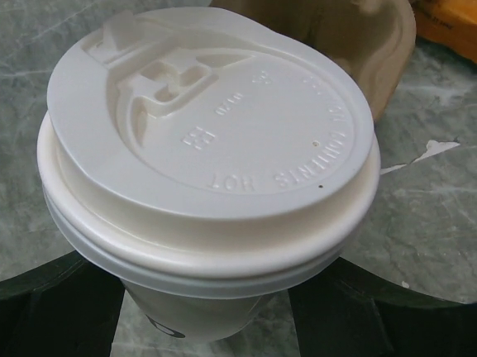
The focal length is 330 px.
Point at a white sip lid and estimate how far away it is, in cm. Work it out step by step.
Location: (209, 153)
Edge pixels: (44, 123), (376, 184)
Apparent size = sqrt((376 - 44)^2 + (184 - 123)^2) = 338 px
Physical size ≈ 7.9 cm
Depth = focal length * physical size / apparent size = 330 * 7.9 / 338 = 7.7 cm
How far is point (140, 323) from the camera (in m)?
0.214
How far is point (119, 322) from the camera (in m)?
0.216
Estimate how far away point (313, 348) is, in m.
0.100
